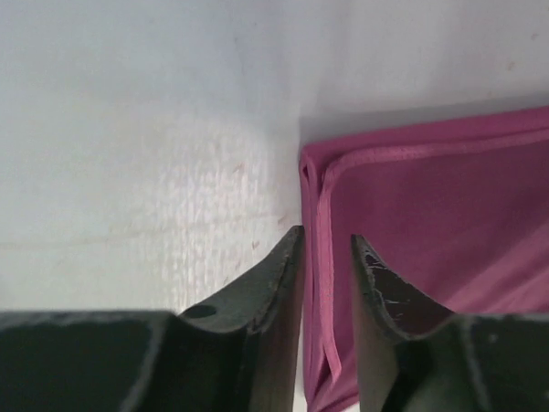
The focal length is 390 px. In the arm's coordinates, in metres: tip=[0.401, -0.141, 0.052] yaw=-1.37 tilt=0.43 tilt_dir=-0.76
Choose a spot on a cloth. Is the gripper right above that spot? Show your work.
Cloth: at (482, 197)
Spot straight below the gripper: (302, 196)
Gap right in the picture ≈ 0.107 m
Gap up in the picture ≈ -0.032 m
Picture right, in the arm's axes = (cos(yaw), sin(yaw)) = (cos(-1.37), sin(-1.37)) = (0.199, -0.980)
Picture up, in the arm's axes = (-sin(yaw), cos(yaw)) = (0.980, 0.199)
Move = gap right × picture right + gap up × picture up = 0.107 × (0.199, -0.980) + (-0.032) × (0.980, 0.199) = (-0.010, -0.111) m
New position = tip + move = (0.401, -0.141) + (-0.010, -0.111) = (0.391, -0.252) m
Distance to move = √((-0.010)² + (-0.111)²) = 0.111 m
Lined up (within 0.02 m)? 0.111 ≥ 0.02, so no
